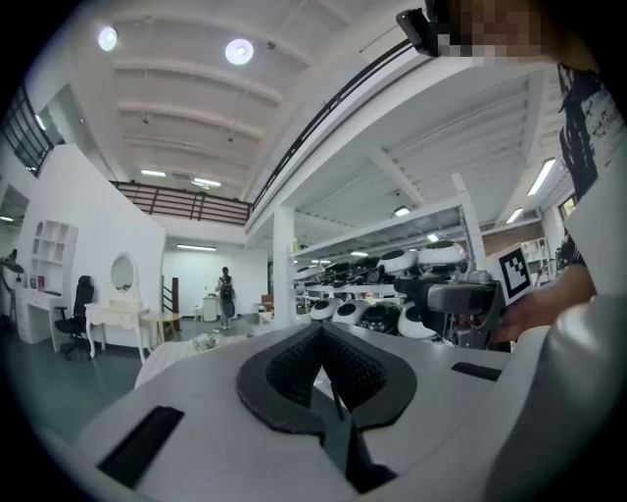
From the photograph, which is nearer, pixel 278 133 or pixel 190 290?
pixel 278 133

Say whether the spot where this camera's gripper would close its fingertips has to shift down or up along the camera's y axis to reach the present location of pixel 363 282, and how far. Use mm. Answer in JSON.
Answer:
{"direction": "down", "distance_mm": 203}

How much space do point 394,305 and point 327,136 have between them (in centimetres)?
179.1

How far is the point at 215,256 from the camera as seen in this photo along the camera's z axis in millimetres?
4397

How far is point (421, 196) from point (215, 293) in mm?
6061

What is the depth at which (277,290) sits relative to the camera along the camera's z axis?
6.721 ft

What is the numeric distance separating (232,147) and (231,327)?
19.951 ft

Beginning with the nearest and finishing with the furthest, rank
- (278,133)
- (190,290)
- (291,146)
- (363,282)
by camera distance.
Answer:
(363,282)
(291,146)
(278,133)
(190,290)

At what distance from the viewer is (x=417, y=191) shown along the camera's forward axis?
7.217 ft

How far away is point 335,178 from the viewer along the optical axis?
2.013m

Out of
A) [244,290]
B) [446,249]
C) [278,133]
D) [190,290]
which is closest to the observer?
[446,249]

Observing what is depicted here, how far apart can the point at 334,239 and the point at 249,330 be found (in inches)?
128.76

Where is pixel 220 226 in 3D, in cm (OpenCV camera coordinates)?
(-271.9, -64.3, 371.6)

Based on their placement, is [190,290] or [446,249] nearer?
[446,249]

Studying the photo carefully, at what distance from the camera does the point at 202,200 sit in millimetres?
3523

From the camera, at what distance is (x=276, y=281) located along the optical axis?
81.85 inches

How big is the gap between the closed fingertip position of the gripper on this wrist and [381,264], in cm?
98.9

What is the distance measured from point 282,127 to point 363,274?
4.060 metres

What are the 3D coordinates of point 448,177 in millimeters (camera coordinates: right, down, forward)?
(2069, -1146, 1777)

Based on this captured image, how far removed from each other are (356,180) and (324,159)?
830mm

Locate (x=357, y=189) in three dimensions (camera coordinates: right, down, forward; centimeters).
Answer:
(64.1, -98.8, 230.1)

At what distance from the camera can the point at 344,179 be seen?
2.049 meters

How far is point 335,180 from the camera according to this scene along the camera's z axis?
6.766 ft

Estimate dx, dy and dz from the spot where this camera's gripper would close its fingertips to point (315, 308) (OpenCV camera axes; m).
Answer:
(-0.031, 0.596, 1.474)

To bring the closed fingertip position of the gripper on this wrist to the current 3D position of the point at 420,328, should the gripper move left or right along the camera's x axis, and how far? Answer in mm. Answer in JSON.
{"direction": "right", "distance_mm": 615}

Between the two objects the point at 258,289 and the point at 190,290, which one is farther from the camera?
the point at 258,289

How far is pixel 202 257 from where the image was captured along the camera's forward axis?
4118 millimetres
